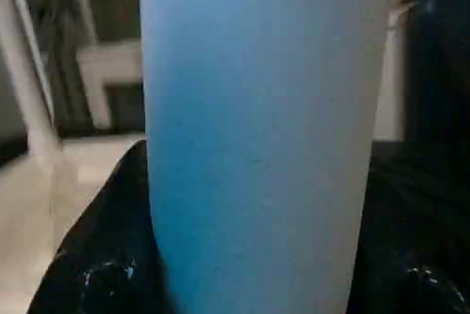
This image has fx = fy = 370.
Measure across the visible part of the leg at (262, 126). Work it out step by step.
Real size ≈ 4.1 cm
Endpoints: (146, 126), (373, 126)
Apparent size = 373 - 146 = 227 px
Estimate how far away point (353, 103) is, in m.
0.060
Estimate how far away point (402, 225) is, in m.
0.070
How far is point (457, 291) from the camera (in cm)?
5.7
